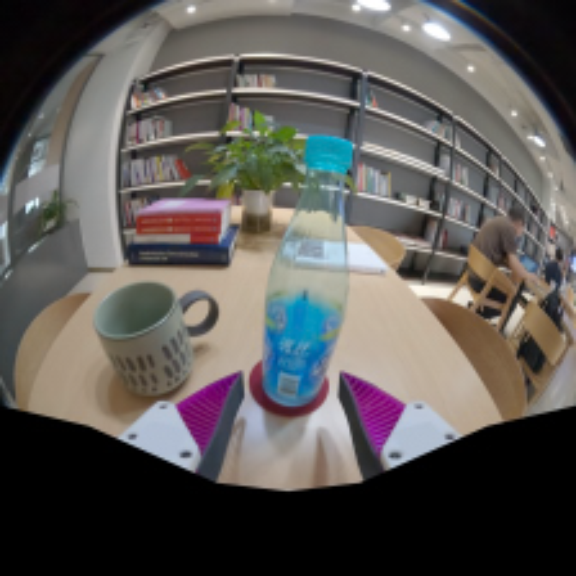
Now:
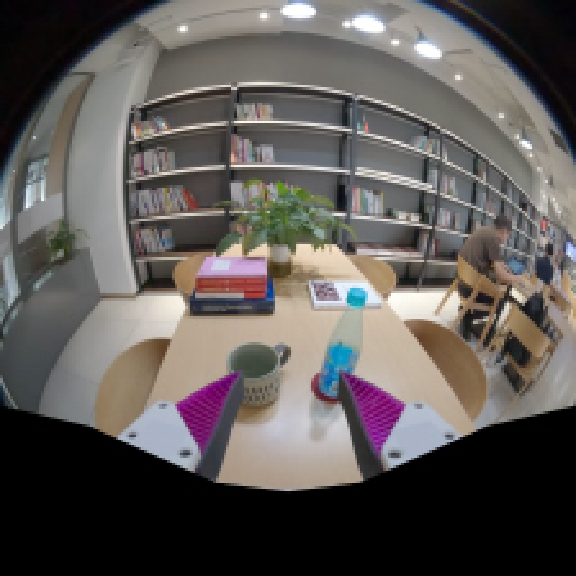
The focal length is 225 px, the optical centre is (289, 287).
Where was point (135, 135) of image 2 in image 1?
[133, 104]
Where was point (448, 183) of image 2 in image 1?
[460, 172]
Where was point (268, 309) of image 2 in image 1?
[221, 260]
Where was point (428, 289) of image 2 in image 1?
[433, 283]
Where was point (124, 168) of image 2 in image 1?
[120, 137]
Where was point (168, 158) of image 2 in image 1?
[164, 127]
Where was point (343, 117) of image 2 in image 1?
[351, 93]
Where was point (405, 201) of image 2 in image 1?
[413, 186]
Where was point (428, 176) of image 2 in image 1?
[439, 162]
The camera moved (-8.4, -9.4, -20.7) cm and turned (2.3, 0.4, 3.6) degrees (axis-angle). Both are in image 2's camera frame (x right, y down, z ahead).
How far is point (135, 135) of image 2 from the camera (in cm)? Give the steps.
In image 1: (133, 104)
Lens distortion: too large to triangulate
Depth ≈ 135.6 cm
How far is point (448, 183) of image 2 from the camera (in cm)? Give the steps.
In image 1: (460, 172)
Lens distortion: too large to triangulate
Depth ≈ 188.9 cm
